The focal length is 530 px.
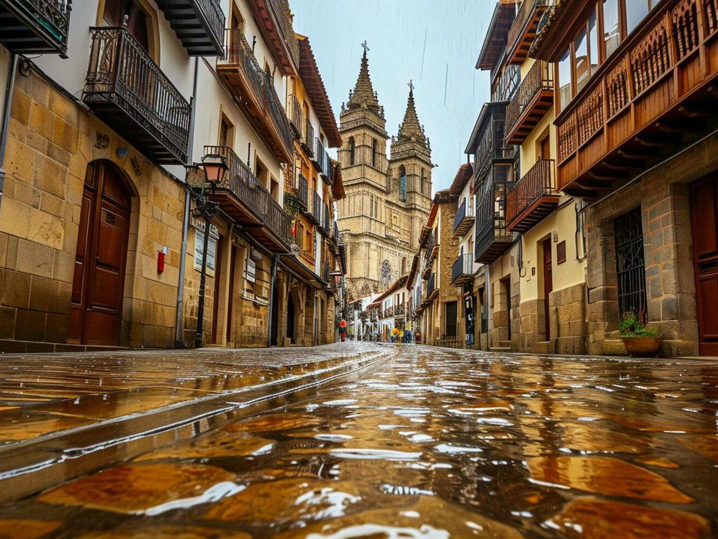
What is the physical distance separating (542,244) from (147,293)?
940 centimetres

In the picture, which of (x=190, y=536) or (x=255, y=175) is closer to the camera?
(x=190, y=536)

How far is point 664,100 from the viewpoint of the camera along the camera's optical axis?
272 inches

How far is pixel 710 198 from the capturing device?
728 cm

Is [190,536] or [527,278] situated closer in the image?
[190,536]

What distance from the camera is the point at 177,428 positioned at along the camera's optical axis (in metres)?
1.05

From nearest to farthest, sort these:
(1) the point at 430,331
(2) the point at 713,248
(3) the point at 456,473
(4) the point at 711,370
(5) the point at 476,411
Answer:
(3) the point at 456,473, (5) the point at 476,411, (4) the point at 711,370, (2) the point at 713,248, (1) the point at 430,331

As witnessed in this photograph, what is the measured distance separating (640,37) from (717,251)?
3.17 metres

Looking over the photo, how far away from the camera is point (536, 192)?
12.6m

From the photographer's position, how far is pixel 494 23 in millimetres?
17151

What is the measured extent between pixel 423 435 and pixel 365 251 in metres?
71.1

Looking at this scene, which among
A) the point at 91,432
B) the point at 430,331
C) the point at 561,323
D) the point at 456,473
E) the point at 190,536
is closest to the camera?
the point at 190,536

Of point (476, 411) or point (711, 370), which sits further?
point (711, 370)

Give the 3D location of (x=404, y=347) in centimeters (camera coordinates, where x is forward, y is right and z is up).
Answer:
(1997, 169, -293)

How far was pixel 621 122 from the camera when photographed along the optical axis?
801cm

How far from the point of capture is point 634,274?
359 inches

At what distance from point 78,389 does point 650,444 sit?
171 cm

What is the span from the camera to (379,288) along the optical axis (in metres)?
76.3

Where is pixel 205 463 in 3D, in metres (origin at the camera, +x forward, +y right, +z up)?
(0.71, -0.20, -0.26)

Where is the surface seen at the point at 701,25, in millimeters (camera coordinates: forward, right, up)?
(6183, 4012, 2854)

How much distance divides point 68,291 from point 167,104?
384 cm

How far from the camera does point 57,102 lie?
6642 millimetres

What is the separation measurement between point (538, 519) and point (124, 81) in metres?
8.39
